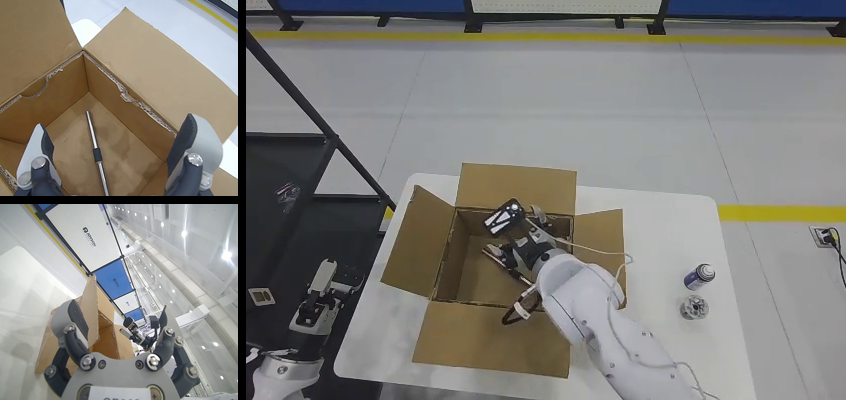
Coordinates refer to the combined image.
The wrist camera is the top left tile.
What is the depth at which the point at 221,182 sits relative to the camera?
0.20 meters

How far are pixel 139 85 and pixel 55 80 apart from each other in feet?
0.53

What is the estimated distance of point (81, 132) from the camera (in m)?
0.36

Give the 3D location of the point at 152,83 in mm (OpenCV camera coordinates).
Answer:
(59, -25, 252)

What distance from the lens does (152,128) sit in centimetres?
27.4

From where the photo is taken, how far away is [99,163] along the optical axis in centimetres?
31.8

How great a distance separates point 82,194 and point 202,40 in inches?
68.95

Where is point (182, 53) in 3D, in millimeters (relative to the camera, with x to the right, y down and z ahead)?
(118, -82, 263)

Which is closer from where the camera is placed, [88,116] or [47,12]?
[47,12]

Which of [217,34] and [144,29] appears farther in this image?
[217,34]

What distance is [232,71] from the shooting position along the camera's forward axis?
4.505ft

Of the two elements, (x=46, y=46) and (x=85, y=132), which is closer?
(x=46, y=46)

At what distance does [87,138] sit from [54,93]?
13.9 cm

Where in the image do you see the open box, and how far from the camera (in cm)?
(11, 53), 20.7 cm

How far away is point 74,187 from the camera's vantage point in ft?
1.00

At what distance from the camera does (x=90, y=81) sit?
1.147 ft

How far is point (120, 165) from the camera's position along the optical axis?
0.34m

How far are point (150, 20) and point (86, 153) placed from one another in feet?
5.05
